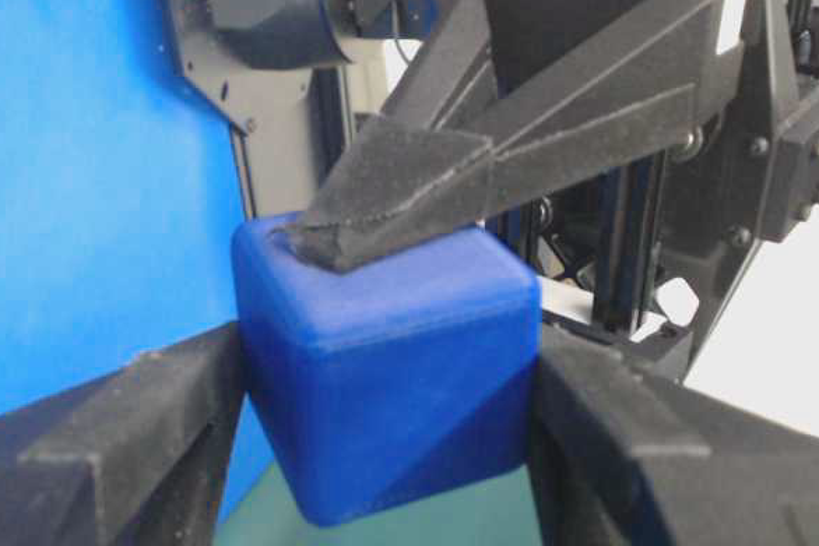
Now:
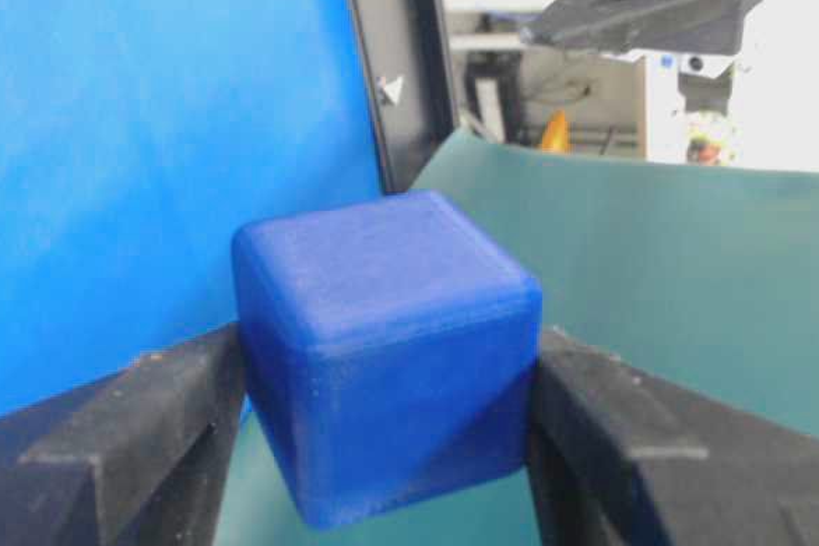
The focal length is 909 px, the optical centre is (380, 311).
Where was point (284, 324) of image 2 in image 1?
moved
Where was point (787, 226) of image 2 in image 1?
hidden
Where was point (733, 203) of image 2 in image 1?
hidden
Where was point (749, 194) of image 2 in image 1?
hidden
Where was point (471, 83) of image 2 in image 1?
hidden
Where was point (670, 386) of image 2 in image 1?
on the gripper
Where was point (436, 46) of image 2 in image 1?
hidden
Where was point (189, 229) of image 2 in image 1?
hidden
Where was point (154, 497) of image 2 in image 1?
on the gripper
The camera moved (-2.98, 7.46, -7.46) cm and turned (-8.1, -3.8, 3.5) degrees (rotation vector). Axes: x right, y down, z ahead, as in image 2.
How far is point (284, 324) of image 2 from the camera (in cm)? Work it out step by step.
Same point in image 1: it moved, so can't triangulate
Depth ≈ 13.1 cm
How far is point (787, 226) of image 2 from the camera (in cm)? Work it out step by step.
Same point in image 1: hidden, so can't triangulate
Depth ≈ 72.9 cm
